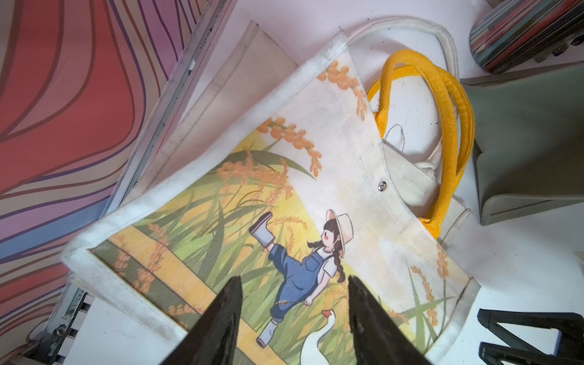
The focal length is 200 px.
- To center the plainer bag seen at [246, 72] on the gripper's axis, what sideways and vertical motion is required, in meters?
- left 0.051 m; up 0.085 m
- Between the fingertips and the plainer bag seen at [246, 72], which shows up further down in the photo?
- the fingertips
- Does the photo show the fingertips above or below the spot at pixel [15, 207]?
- below
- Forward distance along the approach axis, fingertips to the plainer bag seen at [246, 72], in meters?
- 0.187 m
